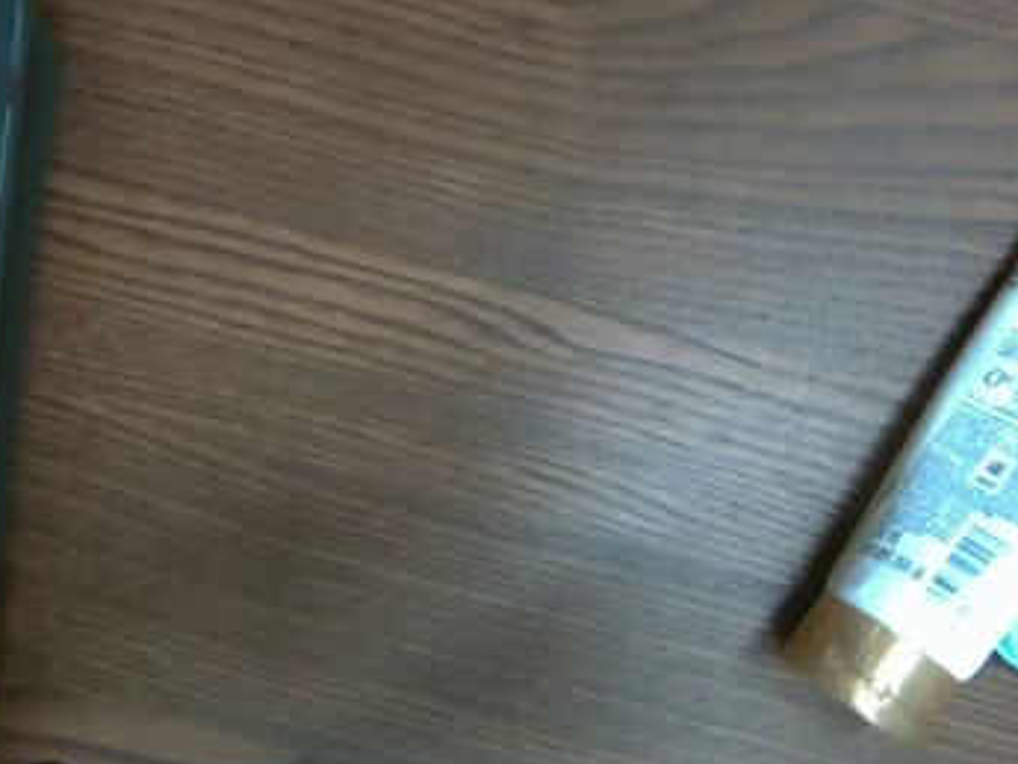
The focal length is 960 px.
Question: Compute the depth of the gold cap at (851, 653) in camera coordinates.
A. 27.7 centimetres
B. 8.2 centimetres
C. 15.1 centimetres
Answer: A.

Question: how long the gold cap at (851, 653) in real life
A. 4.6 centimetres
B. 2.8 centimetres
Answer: A.

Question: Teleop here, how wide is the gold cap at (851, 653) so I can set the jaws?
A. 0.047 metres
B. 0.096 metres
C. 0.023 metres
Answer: C.

